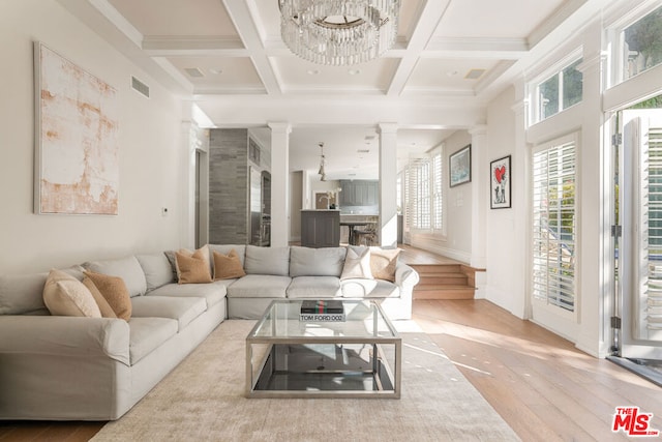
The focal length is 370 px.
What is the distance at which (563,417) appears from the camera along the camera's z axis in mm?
2242

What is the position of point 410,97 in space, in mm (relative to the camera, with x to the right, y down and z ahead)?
(1215, -1891, 5645)

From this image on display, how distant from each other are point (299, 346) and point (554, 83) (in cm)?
393

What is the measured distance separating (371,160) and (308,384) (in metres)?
9.17

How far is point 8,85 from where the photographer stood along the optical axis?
267cm

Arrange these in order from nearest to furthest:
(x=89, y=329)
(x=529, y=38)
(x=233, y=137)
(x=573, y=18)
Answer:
(x=89, y=329), (x=573, y=18), (x=529, y=38), (x=233, y=137)

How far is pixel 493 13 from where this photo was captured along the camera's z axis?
11.4ft

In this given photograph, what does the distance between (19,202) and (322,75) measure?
3616mm

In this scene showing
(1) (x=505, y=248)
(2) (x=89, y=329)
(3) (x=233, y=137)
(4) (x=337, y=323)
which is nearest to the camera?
(2) (x=89, y=329)

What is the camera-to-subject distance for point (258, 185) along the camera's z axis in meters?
8.42

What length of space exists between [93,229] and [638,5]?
516 cm

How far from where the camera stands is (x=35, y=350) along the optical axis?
2.09 metres

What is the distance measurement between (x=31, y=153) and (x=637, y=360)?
5237mm

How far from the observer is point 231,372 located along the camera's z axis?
2.80 m

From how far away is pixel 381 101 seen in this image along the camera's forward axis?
5754mm

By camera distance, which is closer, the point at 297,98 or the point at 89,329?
the point at 89,329

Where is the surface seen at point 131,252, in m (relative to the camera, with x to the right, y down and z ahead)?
(-2.34, 0.36, 4.32)

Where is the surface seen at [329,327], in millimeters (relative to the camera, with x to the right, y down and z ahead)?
(-11, 764, 2635)

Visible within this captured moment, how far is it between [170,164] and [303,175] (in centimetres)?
821

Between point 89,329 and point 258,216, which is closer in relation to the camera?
point 89,329

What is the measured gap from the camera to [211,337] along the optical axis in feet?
11.8

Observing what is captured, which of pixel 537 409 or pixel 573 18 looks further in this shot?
pixel 573 18

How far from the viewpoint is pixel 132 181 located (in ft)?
14.3
